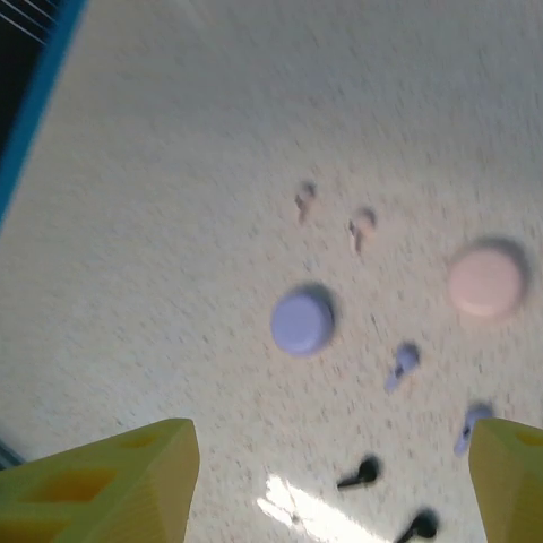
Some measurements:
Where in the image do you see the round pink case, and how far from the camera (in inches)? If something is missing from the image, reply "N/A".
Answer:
(487, 281), 11 inches
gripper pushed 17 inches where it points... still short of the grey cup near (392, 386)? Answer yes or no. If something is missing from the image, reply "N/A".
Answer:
N/A
